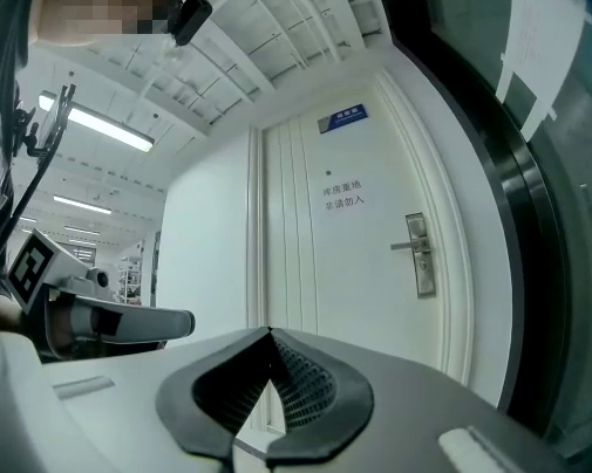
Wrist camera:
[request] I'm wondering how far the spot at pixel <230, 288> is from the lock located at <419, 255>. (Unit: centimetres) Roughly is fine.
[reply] About 96cm
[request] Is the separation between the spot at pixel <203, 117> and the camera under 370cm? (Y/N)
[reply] Y
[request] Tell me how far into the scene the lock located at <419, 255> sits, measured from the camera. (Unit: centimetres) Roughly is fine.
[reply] About 65cm
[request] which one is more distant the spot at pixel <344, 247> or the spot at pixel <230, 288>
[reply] The spot at pixel <230, 288>
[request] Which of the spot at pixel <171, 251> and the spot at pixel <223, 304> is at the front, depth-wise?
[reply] The spot at pixel <223, 304>
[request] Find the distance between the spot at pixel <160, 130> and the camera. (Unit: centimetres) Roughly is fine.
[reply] About 147cm
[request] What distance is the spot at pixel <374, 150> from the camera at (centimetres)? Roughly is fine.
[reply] About 84cm
